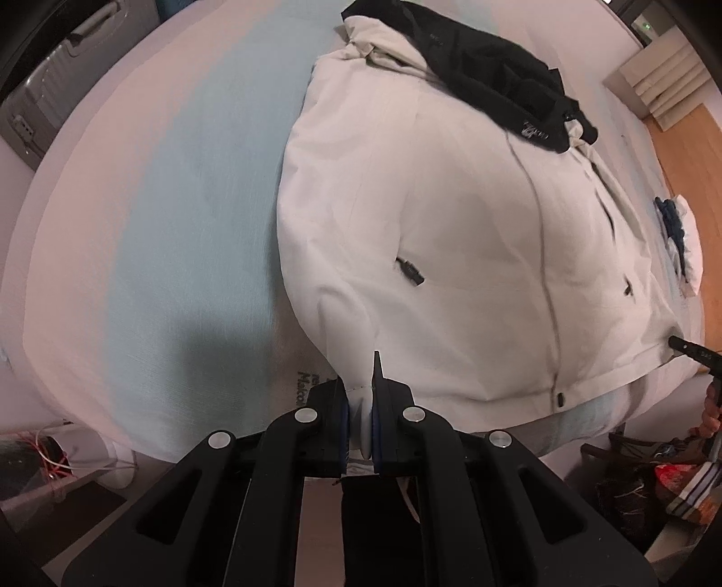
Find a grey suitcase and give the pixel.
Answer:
(49, 94)

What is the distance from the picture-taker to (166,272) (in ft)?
0.613

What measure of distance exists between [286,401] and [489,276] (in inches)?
7.54

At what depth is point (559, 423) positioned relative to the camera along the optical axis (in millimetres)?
213

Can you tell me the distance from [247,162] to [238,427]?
0.224 meters

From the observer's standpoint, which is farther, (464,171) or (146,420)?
(464,171)

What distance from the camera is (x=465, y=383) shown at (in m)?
0.194

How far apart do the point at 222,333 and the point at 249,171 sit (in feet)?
0.468

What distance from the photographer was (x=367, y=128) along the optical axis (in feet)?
0.801

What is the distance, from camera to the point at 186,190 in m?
0.202

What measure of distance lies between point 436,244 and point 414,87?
0.233 metres

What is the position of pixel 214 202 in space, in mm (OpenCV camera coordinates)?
(-123, -80, 206)

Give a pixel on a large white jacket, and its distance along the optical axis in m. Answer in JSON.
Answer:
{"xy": [451, 235], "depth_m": 0.230}

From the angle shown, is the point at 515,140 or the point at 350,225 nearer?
the point at 350,225

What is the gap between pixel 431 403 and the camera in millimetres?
190

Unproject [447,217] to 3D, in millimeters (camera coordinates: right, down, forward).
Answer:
(82, -72, 236)

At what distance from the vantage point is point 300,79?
0.842 ft

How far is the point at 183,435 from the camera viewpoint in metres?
0.162
